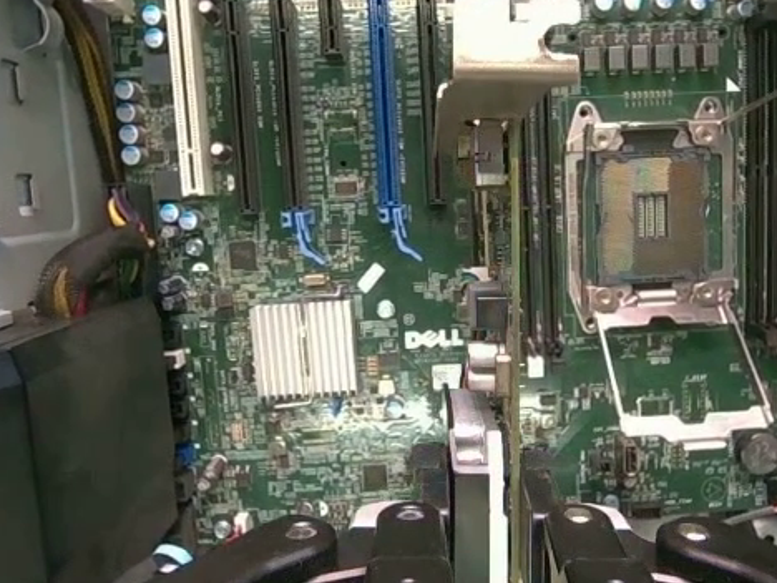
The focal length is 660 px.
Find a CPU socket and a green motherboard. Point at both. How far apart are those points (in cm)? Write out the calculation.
CPU socket: at (649, 183), depth ≈ 29.1 cm
Green motherboard: at (321, 455), depth ≈ 30.1 cm
Difference across the image ≈ 19.4 cm
Depth difference = 30.1 - 29.1 = 1.0 cm
Straight-line distance = sqrt(difference across the image^2 + depth difference^2) = sqrt(19.4^2 + 1.0^2) = 19.4 cm
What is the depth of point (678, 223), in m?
0.294
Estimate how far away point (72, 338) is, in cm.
20.5
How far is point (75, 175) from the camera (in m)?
0.258
